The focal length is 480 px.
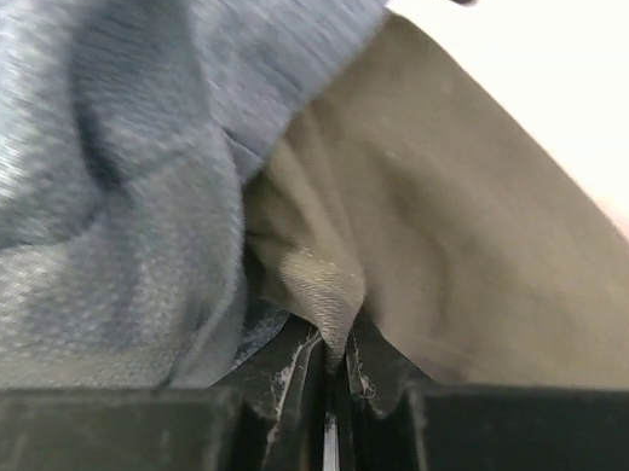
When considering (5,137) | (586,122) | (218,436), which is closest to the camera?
(218,436)

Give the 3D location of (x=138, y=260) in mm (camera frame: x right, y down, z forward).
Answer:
(-40, 6, 108)

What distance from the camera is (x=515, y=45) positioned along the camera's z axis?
14.64 inches

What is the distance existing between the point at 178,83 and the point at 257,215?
1.51 inches

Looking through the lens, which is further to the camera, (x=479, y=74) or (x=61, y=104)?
(x=479, y=74)

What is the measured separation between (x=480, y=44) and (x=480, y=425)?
0.424 metres

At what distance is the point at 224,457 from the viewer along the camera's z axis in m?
0.031

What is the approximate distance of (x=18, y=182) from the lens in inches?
3.59

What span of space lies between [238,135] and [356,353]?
0.059m

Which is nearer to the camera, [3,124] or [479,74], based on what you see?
[3,124]

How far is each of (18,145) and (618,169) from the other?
331 millimetres

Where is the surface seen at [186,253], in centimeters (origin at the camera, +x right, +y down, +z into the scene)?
(-3.0, 0.4, 11.1)

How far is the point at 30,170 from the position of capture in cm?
9.2

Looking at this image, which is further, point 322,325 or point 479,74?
point 479,74

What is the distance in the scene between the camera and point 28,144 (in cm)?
9.2

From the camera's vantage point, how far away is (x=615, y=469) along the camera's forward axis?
26 millimetres

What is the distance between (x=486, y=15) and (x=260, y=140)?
36.6 centimetres

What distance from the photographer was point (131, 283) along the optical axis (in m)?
0.108

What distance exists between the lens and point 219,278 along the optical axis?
0.115 m

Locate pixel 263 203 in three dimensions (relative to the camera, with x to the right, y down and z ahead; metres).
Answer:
(-0.014, -0.008, 0.127)

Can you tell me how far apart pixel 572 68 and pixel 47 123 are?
36.3cm

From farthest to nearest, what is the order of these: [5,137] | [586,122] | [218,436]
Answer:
[586,122], [5,137], [218,436]

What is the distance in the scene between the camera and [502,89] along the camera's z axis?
366mm
